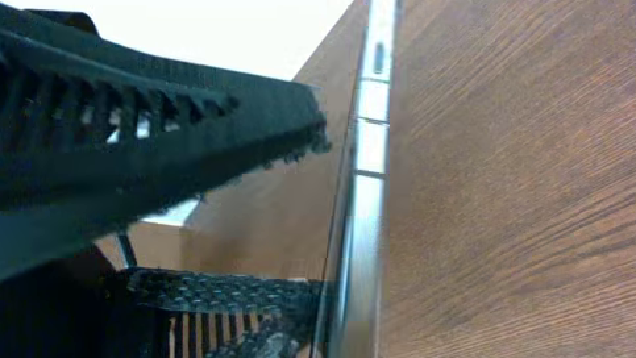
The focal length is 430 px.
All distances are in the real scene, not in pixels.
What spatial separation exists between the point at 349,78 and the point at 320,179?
0.128m

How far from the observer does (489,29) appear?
1.182ft

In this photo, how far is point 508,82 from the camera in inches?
13.03

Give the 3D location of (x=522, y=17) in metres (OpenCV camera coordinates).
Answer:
(0.159, -0.125, 0.335)

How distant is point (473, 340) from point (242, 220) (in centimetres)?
46.2

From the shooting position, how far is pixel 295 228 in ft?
1.801

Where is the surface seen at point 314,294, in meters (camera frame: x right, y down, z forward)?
(-0.001, 0.038, 0.140)

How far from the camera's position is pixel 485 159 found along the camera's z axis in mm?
332

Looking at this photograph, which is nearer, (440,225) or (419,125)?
(440,225)

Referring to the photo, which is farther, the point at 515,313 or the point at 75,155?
the point at 515,313

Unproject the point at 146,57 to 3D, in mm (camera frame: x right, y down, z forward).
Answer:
(-30, -21, 76)

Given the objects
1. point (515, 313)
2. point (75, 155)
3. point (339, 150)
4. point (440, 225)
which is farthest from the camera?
point (339, 150)

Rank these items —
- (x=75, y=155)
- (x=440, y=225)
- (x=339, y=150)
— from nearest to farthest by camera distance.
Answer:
(x=75, y=155)
(x=440, y=225)
(x=339, y=150)

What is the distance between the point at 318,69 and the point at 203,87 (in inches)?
21.36

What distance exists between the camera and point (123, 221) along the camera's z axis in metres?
0.061

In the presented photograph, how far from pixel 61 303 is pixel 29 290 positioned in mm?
14

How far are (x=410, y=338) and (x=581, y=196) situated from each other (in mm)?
174

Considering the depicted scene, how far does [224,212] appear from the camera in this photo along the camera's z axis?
0.776 meters

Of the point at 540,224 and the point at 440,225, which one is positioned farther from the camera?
the point at 440,225

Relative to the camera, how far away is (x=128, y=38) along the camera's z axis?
0.572m

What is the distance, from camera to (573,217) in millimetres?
266

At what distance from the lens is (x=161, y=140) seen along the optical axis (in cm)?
6.2

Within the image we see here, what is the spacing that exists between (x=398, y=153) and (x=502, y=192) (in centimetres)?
12.6
